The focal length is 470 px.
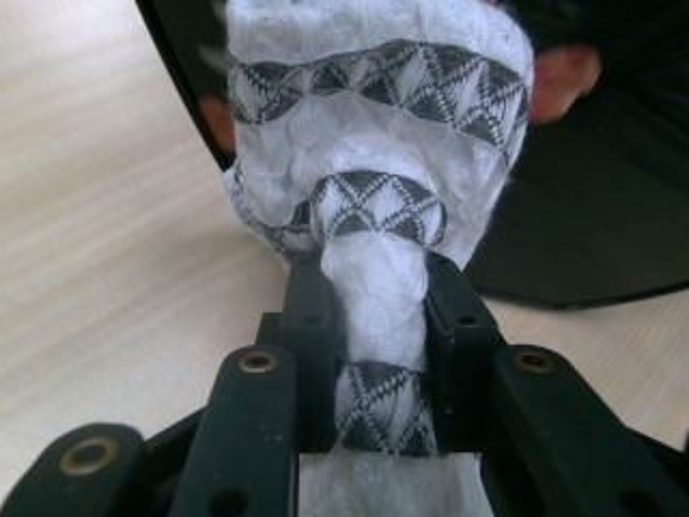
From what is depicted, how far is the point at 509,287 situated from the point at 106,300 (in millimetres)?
132

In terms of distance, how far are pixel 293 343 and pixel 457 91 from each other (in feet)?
0.15

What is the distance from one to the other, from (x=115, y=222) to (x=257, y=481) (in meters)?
0.12

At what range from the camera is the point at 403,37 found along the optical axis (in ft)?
0.24

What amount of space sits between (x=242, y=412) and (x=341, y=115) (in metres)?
0.05

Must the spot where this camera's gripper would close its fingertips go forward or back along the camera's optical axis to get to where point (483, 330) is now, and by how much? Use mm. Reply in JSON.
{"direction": "back", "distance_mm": 43}

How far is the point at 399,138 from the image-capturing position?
3.14 inches

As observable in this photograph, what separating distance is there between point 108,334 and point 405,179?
0.332ft

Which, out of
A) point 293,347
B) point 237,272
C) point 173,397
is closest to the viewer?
point 293,347

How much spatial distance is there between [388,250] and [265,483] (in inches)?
1.57

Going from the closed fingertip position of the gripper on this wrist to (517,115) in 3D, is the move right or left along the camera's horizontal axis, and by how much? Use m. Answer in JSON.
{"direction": "right", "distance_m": 0.024}

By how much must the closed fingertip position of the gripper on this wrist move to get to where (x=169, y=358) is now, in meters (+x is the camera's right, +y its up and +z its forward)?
(-0.056, -0.022, 0.020)

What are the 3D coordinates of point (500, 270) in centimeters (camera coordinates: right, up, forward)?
(5.4, -0.4, 16.6)

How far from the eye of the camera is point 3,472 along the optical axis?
112mm

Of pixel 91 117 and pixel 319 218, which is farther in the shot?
pixel 91 117

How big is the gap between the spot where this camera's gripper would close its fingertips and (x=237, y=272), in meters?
0.05

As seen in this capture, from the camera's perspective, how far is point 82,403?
0.12 metres

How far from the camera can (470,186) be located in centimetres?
8.3

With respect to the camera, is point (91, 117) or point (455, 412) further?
point (91, 117)

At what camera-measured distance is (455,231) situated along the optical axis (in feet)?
0.30

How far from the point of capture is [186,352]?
0.14 meters

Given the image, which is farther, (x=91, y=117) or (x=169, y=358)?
(x=91, y=117)

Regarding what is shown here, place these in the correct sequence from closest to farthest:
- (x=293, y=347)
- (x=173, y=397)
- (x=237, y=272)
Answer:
(x=293, y=347)
(x=173, y=397)
(x=237, y=272)

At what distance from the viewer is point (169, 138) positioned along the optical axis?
16.7cm

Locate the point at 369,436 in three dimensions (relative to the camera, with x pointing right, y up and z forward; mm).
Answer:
(4, -27, 71)

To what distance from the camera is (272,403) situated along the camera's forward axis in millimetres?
60

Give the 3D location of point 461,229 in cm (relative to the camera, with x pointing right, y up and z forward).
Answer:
(2.2, 0.6, 9.1)
